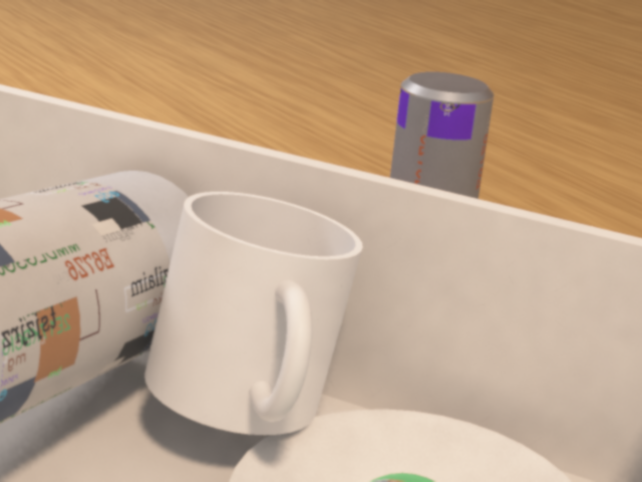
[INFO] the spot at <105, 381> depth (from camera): 22.4 in
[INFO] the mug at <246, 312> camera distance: 18.3 in
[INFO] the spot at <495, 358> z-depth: 20.7 in
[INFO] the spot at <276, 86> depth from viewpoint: 44.0 in
